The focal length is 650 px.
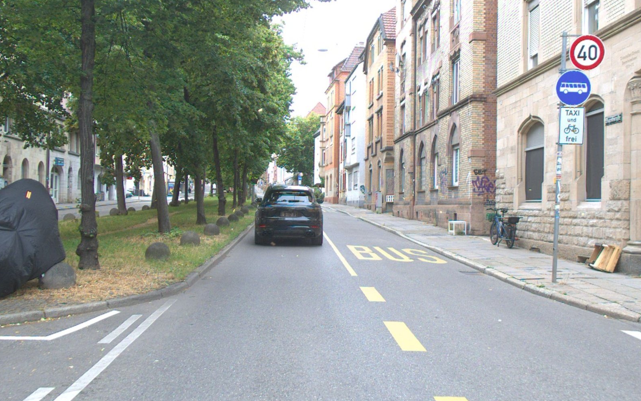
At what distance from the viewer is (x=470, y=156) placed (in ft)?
80.5

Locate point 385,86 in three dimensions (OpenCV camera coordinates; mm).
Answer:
(4527, -7570, 45399)

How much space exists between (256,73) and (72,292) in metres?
15.1

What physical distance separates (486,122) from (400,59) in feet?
52.7

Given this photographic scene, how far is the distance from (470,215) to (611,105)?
1077cm

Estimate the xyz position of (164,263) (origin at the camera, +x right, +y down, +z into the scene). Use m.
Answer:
(-2.87, 1.10, 11.98)

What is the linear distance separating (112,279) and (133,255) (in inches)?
142

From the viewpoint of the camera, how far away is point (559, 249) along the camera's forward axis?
635 inches

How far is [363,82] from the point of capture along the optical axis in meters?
57.7

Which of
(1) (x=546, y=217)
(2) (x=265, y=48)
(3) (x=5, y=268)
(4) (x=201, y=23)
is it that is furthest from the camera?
(2) (x=265, y=48)

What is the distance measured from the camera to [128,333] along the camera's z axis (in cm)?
704

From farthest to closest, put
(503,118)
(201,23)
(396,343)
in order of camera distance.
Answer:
(503,118)
(201,23)
(396,343)

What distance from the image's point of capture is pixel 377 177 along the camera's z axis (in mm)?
48169

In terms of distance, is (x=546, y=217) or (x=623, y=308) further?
(x=546, y=217)

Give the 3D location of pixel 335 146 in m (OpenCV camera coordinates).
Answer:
(1.79, -6.15, 77.62)

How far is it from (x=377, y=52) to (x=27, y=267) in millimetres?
42663

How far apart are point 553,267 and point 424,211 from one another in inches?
786

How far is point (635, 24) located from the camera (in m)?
12.8

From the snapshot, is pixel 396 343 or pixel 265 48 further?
pixel 265 48

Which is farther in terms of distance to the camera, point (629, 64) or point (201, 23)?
point (629, 64)

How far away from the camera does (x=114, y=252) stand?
13013 millimetres

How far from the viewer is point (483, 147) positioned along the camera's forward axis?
24268 millimetres

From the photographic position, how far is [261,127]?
91.5 feet
